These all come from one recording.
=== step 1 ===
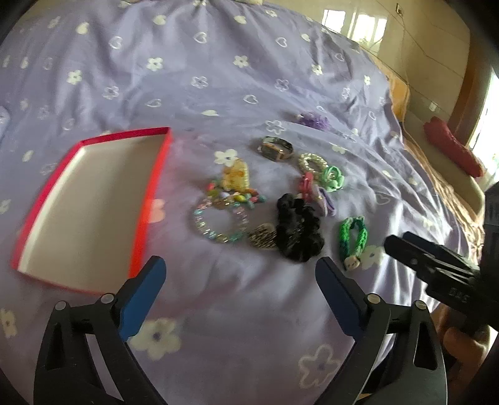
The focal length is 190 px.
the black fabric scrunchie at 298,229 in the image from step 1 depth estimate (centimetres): 20.3
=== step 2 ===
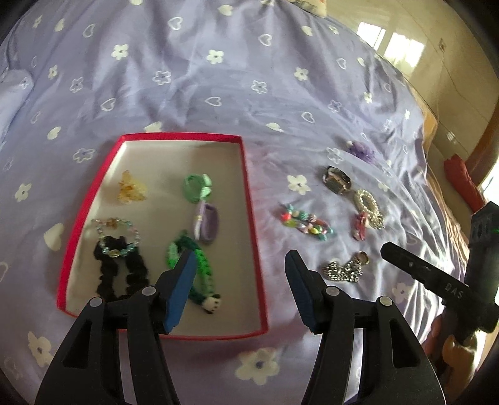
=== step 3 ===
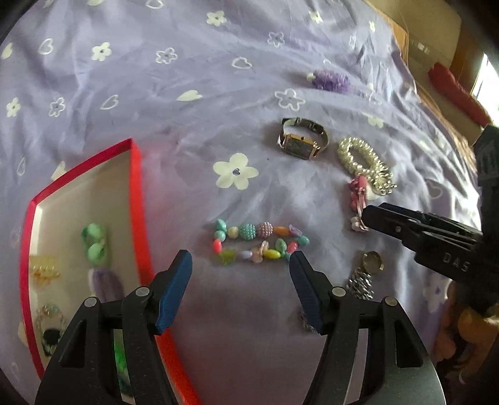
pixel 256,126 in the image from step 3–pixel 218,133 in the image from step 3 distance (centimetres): 4.5
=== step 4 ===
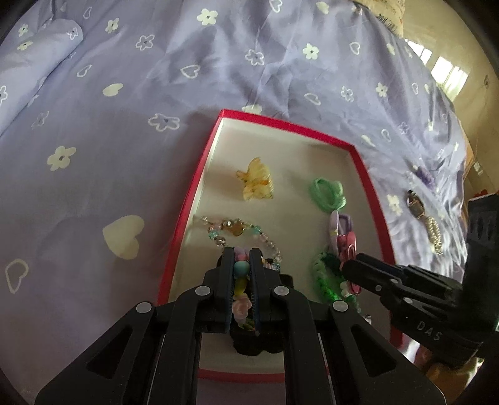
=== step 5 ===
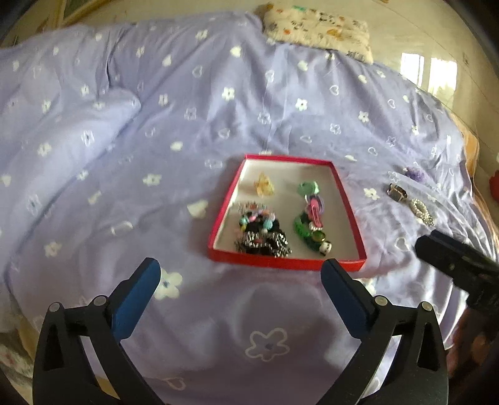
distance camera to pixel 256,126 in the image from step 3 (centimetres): 21.2
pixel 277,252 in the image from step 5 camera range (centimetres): 24.8
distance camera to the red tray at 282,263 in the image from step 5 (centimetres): 22.7
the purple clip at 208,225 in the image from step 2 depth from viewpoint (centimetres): 21.2
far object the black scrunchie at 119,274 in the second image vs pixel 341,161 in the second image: pixel 341,161 in the second image
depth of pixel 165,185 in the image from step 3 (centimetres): 17.8
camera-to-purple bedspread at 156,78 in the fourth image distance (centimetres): 26.1
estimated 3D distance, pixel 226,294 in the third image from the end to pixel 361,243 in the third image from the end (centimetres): 12.7
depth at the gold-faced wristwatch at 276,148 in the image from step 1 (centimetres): 30.6
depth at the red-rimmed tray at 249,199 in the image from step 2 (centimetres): 22.8
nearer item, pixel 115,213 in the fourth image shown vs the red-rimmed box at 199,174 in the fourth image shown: pixel 115,213 in the fourth image shown
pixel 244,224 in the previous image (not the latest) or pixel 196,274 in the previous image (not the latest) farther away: pixel 244,224 in the previous image (not the latest)
